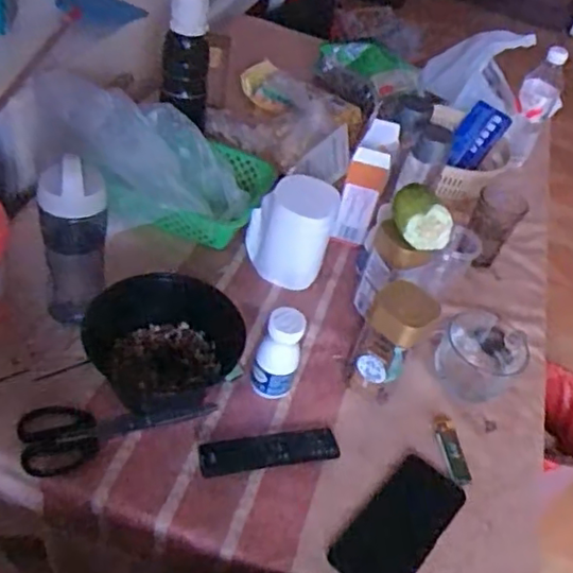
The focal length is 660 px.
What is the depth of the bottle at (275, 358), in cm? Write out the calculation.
Endpoints: (292, 307), (264, 397)
True size ~ 10.6 cm
Apparent size = sqrt((292 - 264)**2 + (397 - 307)**2) = 94 px
Distance = focal length * true size / apparent size = 660 * 10.6 / 94 = 74.4 cm
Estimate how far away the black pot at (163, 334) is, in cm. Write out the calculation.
Endpoints: (80, 339), (246, 339)
True size ~ 19.1 cm
Apparent size = 246 - 80 = 166 px
Distance = focal length * true size / apparent size = 660 * 19.1 / 166 = 75.9 cm
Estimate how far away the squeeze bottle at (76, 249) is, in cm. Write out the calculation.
Endpoints: (63, 156), (81, 319)
True size ~ 17.9 cm
Apparent size = sqrt((81 - 63)**2 + (319 - 156)**2) = 164 px
Distance = focal length * true size / apparent size = 660 * 17.9 / 164 = 72.0 cm
